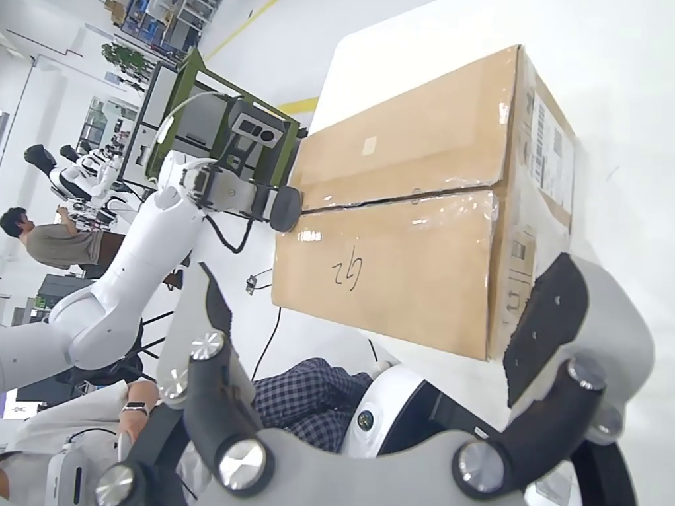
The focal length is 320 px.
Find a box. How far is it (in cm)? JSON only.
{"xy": [437, 198], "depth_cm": 26.2}
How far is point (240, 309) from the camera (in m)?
2.167
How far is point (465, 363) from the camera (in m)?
0.387
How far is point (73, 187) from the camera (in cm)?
254.4
